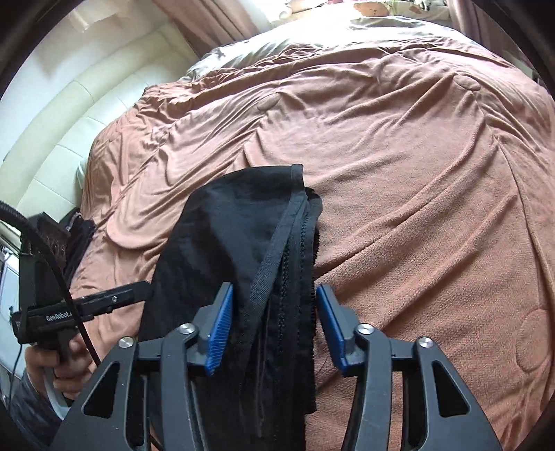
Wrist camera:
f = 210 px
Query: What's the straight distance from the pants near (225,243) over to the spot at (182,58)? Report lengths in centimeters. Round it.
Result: 155
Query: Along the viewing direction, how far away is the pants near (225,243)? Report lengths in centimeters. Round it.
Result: 15
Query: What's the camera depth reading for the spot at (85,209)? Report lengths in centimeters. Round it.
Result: 61
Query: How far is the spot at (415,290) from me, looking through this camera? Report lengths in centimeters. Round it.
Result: 12
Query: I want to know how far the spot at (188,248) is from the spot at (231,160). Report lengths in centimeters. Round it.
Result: 18
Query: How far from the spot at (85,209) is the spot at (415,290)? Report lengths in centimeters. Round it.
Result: 95
